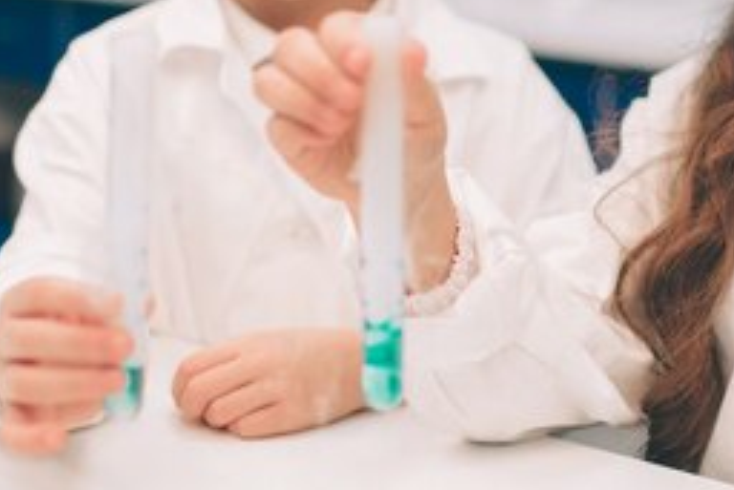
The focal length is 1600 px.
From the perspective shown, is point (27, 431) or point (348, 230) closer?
point (27, 431)

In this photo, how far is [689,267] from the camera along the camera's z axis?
1167 mm

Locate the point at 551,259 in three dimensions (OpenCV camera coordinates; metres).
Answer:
(0.14, 0.01, 1.19)

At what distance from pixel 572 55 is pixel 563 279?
1.30 metres

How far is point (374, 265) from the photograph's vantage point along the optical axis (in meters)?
0.72

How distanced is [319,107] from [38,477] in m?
0.36

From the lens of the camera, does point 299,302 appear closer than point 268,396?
No

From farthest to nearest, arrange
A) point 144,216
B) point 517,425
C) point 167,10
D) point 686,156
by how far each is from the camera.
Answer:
1. point 167,10
2. point 686,156
3. point 517,425
4. point 144,216

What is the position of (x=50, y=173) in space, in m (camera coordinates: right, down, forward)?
(-0.25, -0.06, 1.32)

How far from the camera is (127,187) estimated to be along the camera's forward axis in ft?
2.45

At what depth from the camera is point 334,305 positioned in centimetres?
147

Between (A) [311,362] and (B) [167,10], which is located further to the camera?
(B) [167,10]

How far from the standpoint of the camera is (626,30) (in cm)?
242

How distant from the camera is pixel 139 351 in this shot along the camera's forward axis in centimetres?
79

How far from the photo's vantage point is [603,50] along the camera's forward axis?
2.38 metres

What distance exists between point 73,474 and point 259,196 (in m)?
0.54

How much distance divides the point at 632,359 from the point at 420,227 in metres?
0.32

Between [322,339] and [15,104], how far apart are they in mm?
2596

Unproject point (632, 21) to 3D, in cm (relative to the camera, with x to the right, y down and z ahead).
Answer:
(42, -35, 249)

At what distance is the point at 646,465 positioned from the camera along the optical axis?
0.98 metres

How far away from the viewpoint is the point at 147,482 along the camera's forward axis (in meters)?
0.97

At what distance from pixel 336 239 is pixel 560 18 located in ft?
3.94

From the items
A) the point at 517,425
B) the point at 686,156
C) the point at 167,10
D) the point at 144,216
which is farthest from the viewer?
the point at 167,10
